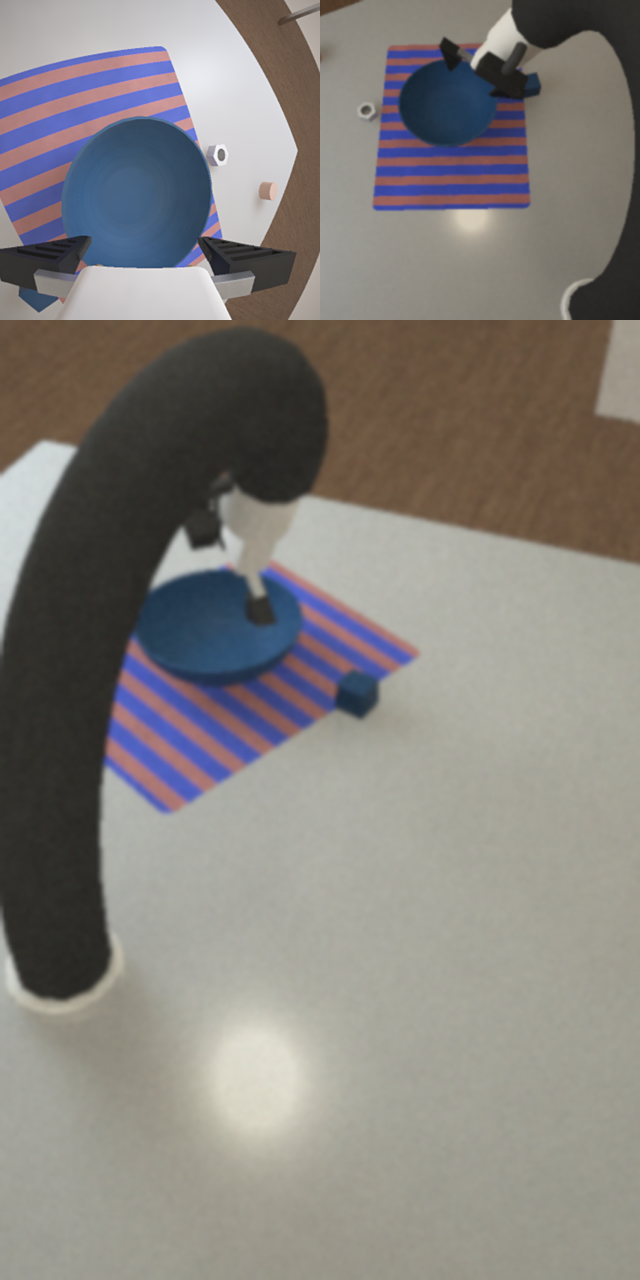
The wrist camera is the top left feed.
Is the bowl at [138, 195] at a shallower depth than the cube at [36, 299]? Nope
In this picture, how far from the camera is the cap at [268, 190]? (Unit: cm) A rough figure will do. Its depth is about 39 centimetres.
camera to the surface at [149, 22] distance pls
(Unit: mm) Somewhere near 269 millimetres.
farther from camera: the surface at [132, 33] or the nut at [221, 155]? The nut at [221, 155].
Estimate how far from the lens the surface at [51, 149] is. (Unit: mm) It's 202 millimetres away.
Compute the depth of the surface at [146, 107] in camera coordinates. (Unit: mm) Its depth is about 265 millimetres.
